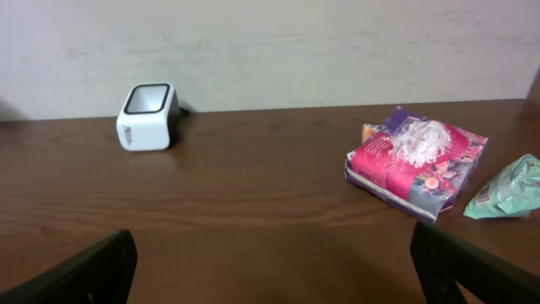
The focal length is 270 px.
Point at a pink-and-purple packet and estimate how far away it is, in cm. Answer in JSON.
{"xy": [411, 165], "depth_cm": 31.0}
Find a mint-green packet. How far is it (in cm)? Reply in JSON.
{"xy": [507, 198], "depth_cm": 29.0}
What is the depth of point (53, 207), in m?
0.369
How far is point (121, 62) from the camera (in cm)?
55.8
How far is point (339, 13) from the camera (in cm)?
50.8
